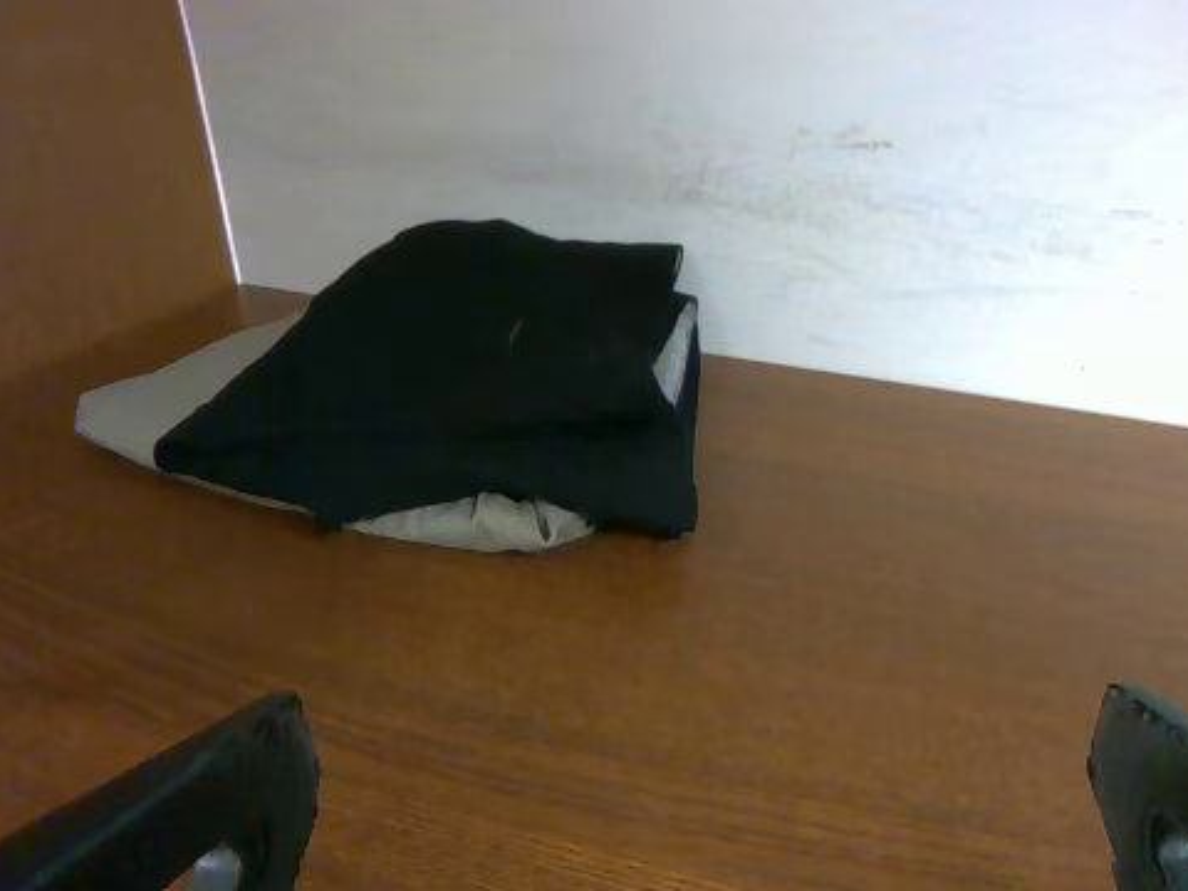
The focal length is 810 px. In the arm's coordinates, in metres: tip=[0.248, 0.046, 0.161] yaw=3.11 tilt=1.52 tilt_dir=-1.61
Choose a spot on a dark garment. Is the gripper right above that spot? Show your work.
Dark garment: pixel (451, 384)
Where the gripper would land: below the picture
Gap right in the picture ≈ -0.136 m
Gap up in the picture ≈ 0.344 m
Picture right, in the arm's axes = (cos(yaw), sin(yaw)) = (cos(3.11), sin(3.11)) = (-1.000, 0.032)
Picture up, in the arm's axes = (-sin(yaw), cos(yaw)) = (-0.032, -1.000)
Move = gap right * picture right + gap up * picture up = -0.136 * (-1.000, 0.032) + 0.344 * (-0.032, -1.000) = (0.125, -0.348) m
Goal = tip + move = (0.248, 0.046) + (0.125, -0.348) = (0.373, -0.302) m
Distance to move = sqrt(0.125^2 + (-0.348)^2) = 0.370 m
Lined up (within 0.02 m)? 0.370 >= 0.02, so no
